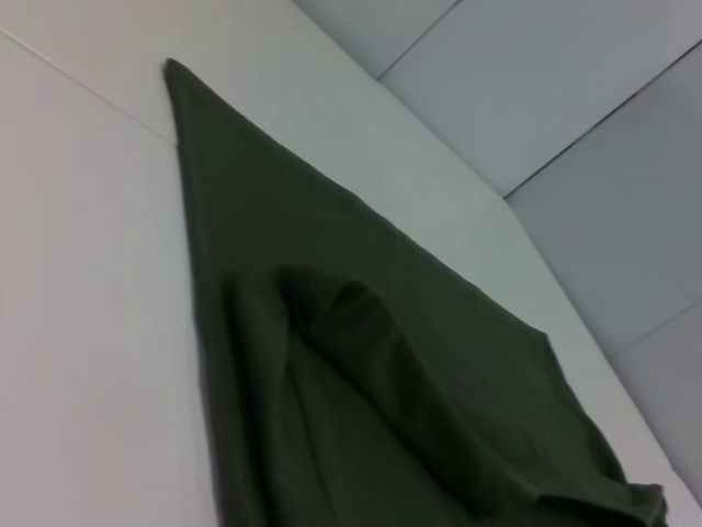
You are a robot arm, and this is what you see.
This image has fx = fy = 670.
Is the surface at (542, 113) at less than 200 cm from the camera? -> yes
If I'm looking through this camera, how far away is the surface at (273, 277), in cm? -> The surface at (273, 277) sits about 35.8 cm away.
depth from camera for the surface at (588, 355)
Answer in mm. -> It's about 964 mm away.
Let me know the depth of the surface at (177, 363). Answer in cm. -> 26.9 cm.
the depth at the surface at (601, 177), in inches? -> Somewhere near 46.9 in.
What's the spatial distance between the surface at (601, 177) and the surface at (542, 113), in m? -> Just about 0.154 m.
